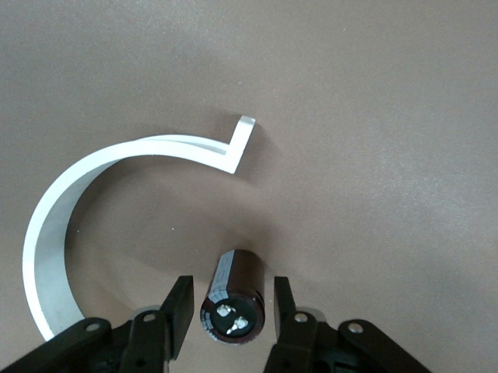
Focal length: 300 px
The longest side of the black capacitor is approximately 5.0cm.
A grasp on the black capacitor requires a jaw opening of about 2.6cm.
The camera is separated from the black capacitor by 13.2cm.
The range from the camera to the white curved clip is 16.8cm.
